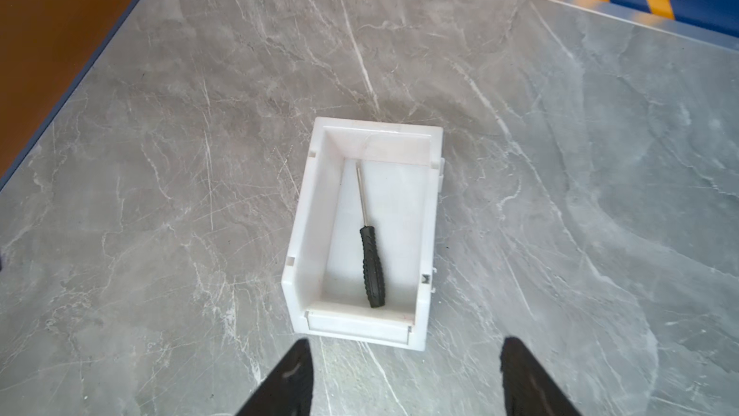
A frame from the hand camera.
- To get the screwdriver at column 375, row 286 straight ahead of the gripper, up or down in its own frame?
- Move down.
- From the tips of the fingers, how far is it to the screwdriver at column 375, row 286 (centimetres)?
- Estimated at 23 centimeters.
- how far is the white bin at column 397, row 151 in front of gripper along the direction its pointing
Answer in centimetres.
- The white bin at column 397, row 151: 24 centimeters.
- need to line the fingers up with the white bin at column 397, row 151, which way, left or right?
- Left, as far as I can tell.
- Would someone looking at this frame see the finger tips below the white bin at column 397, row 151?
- Yes.
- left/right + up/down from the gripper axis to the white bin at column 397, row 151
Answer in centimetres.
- Go 2 centimeters to the left and 4 centimeters down.
